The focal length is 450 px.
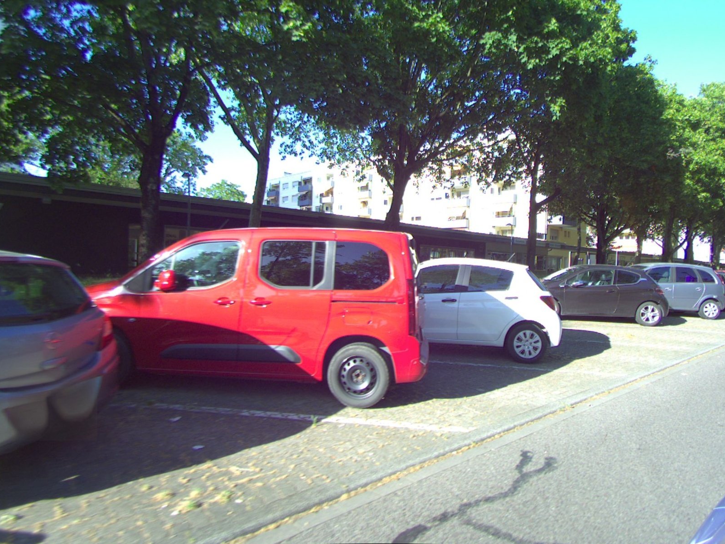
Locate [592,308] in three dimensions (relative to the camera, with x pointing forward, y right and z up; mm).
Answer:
(11151, 5817, -890)

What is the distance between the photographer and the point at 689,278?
1351 cm

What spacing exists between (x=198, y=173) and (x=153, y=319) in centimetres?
4323

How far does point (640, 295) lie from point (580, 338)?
3579mm

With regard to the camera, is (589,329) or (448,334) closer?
(448,334)

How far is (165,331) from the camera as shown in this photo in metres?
4.85

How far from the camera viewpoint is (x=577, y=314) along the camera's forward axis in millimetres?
12217

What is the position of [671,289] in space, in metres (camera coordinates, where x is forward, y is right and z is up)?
(13.15, 9.31, -0.52)

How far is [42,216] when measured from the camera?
767 inches

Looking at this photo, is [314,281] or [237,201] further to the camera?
[237,201]

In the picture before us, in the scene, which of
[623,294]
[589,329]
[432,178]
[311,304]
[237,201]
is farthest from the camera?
[432,178]

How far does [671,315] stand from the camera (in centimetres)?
1289

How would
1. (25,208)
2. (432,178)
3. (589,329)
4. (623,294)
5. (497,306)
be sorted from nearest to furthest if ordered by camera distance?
(497,306)
(589,329)
(623,294)
(25,208)
(432,178)

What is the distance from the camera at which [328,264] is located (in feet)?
15.2

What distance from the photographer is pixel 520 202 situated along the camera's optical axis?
181ft

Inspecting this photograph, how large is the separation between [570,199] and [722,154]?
13424 mm

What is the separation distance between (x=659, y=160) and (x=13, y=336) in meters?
23.4

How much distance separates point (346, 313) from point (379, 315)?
33cm

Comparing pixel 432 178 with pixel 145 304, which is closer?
pixel 145 304

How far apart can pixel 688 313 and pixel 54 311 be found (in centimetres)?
1609

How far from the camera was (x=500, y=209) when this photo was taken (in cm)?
5866

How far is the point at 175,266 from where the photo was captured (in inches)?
193

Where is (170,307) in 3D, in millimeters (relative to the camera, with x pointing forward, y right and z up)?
(4833, -2017, -355)
